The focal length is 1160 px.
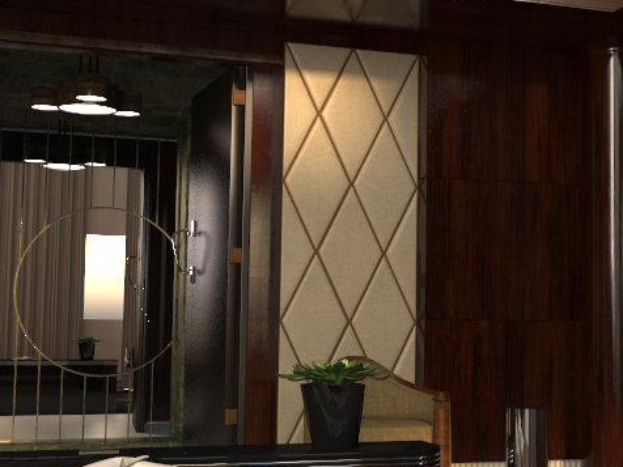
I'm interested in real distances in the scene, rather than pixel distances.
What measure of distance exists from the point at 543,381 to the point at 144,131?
2851mm

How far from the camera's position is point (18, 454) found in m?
2.55

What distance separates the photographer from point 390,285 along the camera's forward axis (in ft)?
16.3

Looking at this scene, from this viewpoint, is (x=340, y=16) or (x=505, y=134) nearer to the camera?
(x=340, y=16)

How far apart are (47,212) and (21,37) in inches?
74.7

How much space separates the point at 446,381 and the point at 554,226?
2.79 ft

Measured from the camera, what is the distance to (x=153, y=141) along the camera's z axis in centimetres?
670

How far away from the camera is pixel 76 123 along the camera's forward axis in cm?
661

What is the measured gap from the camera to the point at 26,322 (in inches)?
254

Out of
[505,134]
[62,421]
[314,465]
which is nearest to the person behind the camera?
[314,465]

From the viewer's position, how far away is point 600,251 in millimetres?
4793

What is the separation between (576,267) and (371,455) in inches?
108

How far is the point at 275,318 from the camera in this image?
4.92 metres

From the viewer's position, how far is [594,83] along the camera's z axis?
16.0ft

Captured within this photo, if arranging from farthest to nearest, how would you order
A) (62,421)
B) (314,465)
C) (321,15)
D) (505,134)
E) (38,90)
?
(62,421) → (38,90) → (505,134) → (321,15) → (314,465)

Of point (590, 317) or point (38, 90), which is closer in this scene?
point (590, 317)

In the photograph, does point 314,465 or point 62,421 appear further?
point 62,421

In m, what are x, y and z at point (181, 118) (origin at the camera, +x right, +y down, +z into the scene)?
(-0.72, -0.64, 6.59)

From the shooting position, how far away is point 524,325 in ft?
16.4

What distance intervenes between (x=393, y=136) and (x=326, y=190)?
0.39 m

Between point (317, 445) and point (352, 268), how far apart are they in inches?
90.3

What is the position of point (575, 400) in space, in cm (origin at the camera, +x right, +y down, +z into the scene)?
(116, 74, 504)

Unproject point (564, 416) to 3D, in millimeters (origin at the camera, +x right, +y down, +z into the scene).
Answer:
(1113, 808, 5026)
